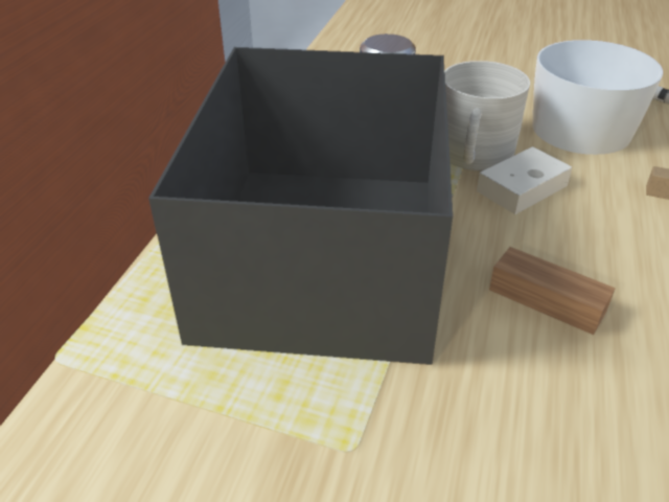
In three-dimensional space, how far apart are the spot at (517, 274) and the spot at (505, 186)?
13.2 centimetres

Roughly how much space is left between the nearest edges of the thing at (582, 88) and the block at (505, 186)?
5.1 centimetres

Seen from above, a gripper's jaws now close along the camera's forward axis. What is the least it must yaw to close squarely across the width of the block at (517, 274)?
36°

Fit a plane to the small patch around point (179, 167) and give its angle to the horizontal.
90°

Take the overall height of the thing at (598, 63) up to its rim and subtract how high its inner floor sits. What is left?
7.8 centimetres

